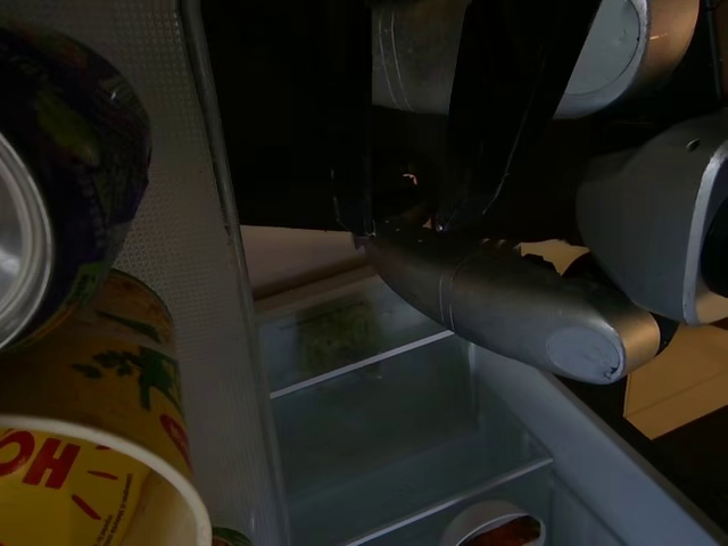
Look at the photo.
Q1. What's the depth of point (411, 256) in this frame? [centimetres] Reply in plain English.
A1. The depth of point (411, 256) is 49.5 centimetres.

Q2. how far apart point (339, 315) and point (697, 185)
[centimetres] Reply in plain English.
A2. Point (697, 185) lies at a distance from point (339, 315) of about 66.4 centimetres.

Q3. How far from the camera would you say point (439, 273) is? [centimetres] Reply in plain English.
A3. Seen from the camera, point (439, 273) lies at a depth of 45.5 centimetres.

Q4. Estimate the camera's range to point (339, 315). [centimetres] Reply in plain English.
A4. The range from the camera to point (339, 315) is 85.1 centimetres.

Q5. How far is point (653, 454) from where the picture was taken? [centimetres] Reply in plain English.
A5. The distance between the camera and point (653, 454) comes out to 46.4 centimetres.

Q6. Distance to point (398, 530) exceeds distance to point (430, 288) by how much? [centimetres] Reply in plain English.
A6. From the camera, point (398, 530) is more distant than point (430, 288) by 8.8 centimetres.

